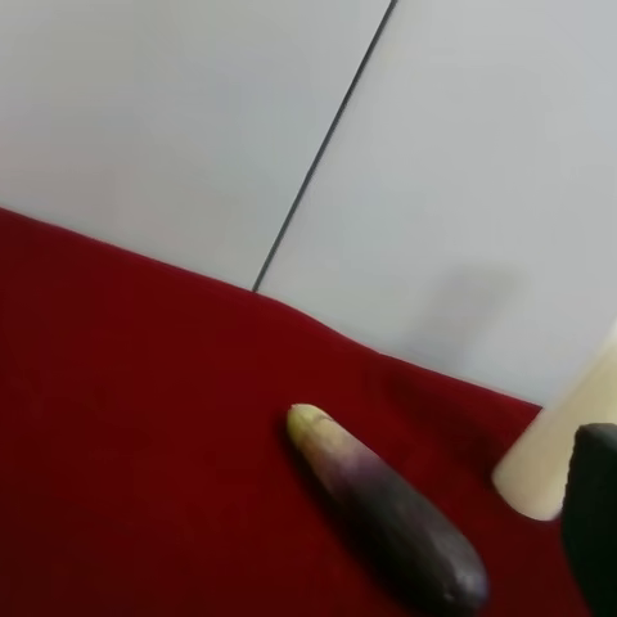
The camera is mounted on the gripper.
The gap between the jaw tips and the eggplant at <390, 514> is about 0.343 m.
